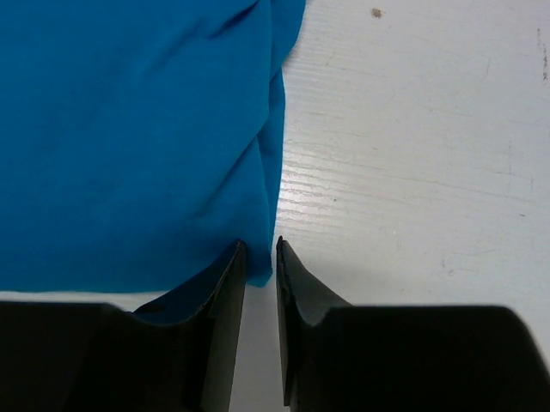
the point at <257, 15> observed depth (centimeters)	17.1
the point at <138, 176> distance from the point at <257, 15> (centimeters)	10.1
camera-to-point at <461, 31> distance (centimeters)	20.2
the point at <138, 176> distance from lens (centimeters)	16.2
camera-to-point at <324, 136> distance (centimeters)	18.9
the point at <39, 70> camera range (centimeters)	15.6
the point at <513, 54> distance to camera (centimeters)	20.5
